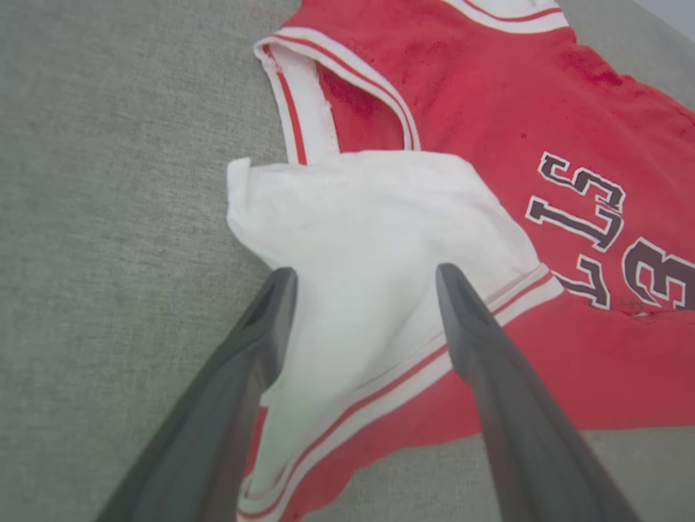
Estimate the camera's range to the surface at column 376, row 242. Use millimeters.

147 millimeters.

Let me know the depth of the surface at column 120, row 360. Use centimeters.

13.0 centimeters.

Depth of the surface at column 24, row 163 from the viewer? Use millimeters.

131 millimeters.

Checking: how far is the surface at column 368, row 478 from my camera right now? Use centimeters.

15.2 centimeters.

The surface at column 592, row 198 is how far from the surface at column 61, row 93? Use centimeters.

27.0 centimeters.

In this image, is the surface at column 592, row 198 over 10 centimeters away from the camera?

Yes.

